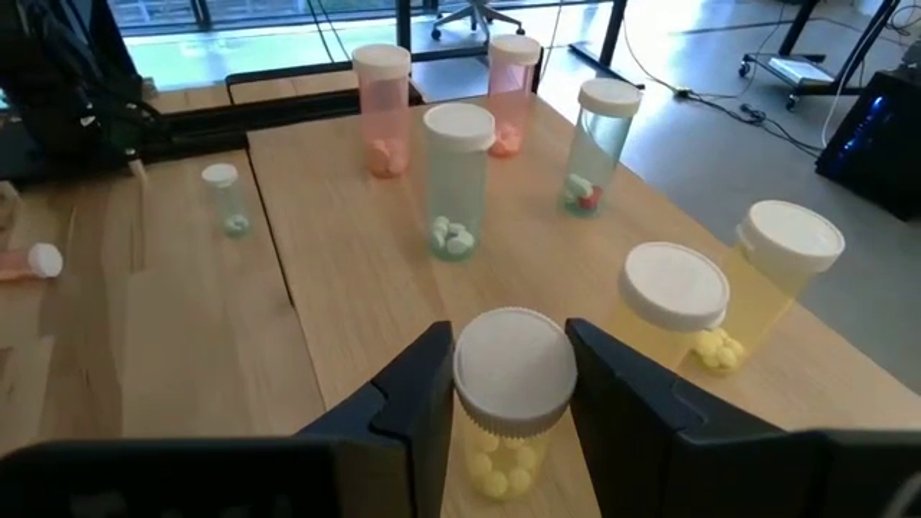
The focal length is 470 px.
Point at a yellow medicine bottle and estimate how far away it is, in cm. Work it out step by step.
Position in the image: (787, 246)
Edges: (727, 257), (786, 310)
Apparent size = sqrt((786 - 727)^2 + (310 - 257)^2) = 79 px
Actual size ≈ 2.4 cm
Depth = focal length * actual size / apparent size = 470 * 2.4 / 79 = 14.3 cm
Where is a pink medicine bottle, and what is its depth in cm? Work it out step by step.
Position in the image: (379, 59)
Edges: (381, 45), (381, 177)
Apparent size = 177 - 45 = 132 px
Actual size ≈ 6.4 cm
Depth = focal length * actual size / apparent size = 470 * 6.4 / 132 = 22.8 cm
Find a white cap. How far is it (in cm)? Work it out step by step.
Position in the image: (513, 353)
Edges: (515, 308), (515, 436)
Apparent size = 436 - 308 = 128 px
Actual size ≈ 2.7 cm
Depth = focal length * actual size / apparent size = 470 * 2.7 / 128 = 9.9 cm
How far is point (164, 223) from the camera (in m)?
0.43
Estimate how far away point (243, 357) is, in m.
0.33
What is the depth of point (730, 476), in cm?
4.8
